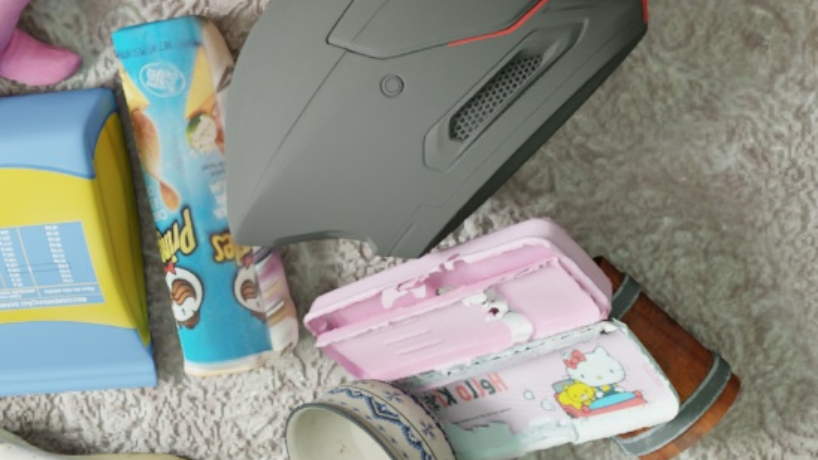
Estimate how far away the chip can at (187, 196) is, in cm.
88.3
